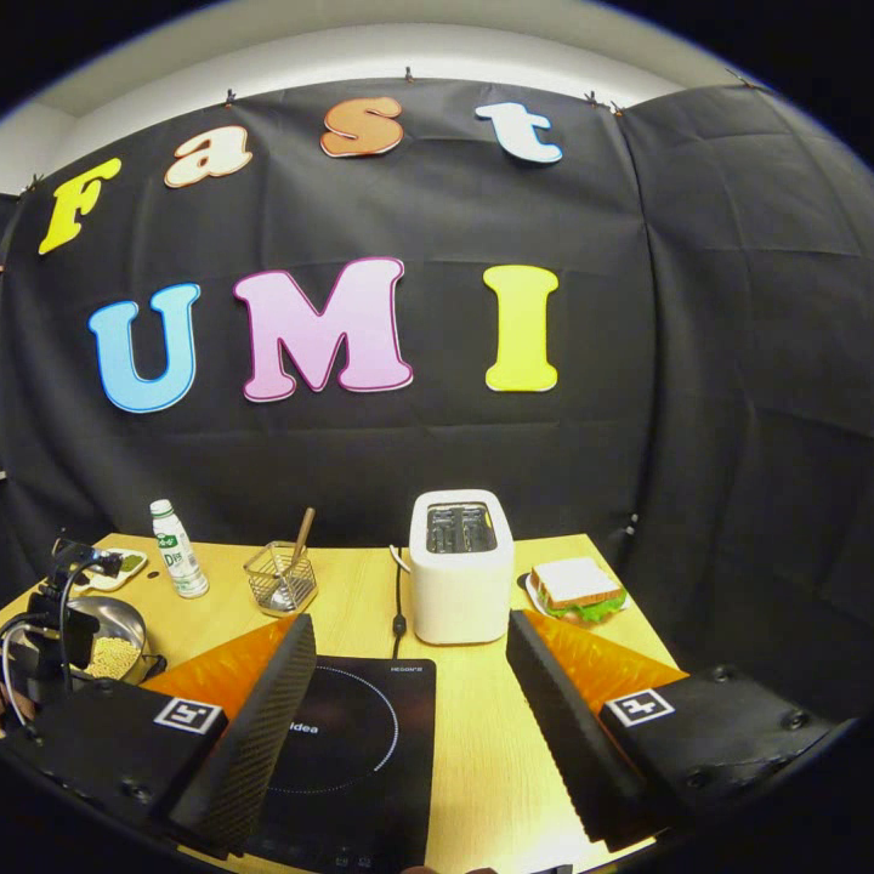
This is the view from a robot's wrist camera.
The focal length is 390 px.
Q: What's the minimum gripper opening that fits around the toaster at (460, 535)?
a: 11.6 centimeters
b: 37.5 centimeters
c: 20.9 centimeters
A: a
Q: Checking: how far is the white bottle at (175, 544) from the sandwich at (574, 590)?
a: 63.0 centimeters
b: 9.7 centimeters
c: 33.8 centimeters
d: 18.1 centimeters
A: a
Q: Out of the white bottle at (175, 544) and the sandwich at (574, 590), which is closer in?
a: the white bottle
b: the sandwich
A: b
